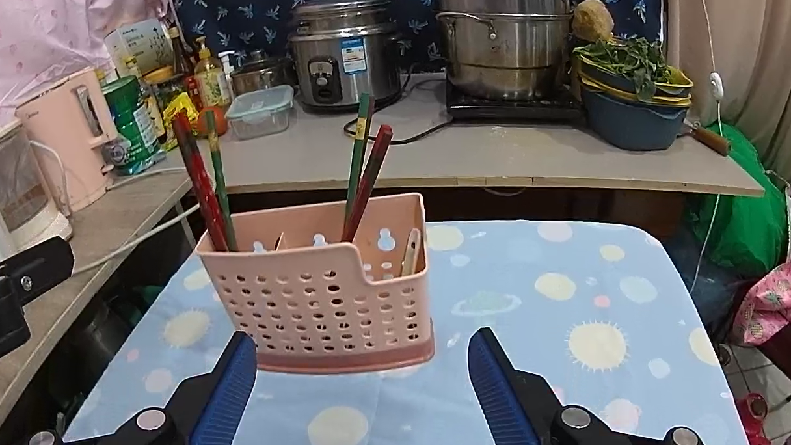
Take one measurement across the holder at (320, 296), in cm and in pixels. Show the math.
Actual span ≈ 15.8 cm
Opposite edges: (307, 204), (326, 373)
Span in pixels = √((326 - 307)² + (373 - 204)²) = 170 px
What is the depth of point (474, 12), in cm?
63.1
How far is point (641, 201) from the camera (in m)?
0.654
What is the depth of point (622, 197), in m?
0.659
